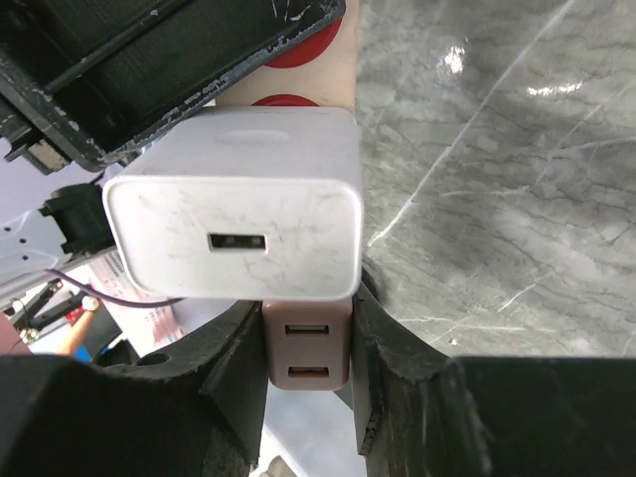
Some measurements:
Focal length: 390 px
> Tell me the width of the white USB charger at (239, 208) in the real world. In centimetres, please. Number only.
5.4
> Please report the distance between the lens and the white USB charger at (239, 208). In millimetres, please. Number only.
79
